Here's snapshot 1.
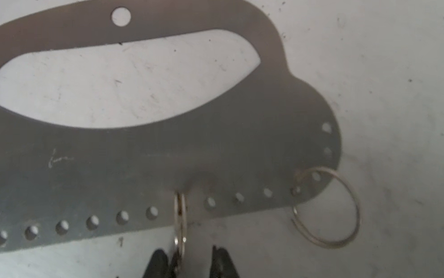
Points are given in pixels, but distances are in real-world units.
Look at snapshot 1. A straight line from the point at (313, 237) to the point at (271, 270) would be 1.8 cm long.
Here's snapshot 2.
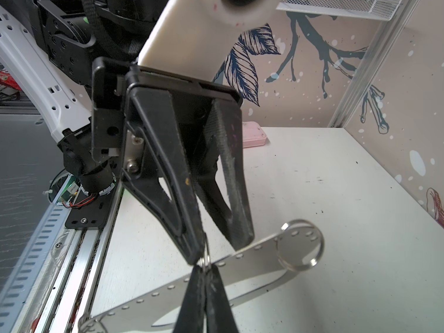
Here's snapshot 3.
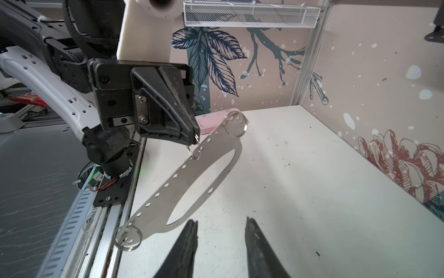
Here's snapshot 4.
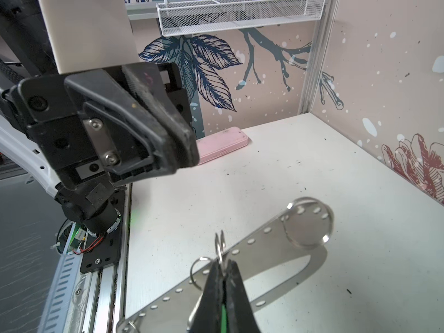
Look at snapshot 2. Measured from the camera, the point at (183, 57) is 11.1 cm away.
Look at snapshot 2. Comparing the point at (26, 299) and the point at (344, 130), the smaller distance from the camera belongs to the point at (26, 299).
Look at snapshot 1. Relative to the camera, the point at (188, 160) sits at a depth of 11.2 cm.
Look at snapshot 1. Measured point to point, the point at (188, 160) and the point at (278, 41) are 5.7 cm apart.
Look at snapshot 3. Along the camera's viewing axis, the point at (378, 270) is 29.2 cm out.
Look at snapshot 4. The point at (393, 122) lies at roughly 52.3 cm from the camera.
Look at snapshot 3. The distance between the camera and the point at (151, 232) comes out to 14.2 cm.
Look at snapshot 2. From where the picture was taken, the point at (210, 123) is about 12.9 cm away.
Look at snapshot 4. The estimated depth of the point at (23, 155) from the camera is 30.7 cm.
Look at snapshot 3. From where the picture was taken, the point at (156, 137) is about 15.2 cm away.
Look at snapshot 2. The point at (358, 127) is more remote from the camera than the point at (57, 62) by 54.7 cm.
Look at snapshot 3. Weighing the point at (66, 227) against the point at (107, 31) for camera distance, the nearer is the point at (107, 31).
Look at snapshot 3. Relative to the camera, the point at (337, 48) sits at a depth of 60.1 cm.
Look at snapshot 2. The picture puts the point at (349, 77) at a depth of 70.4 cm.
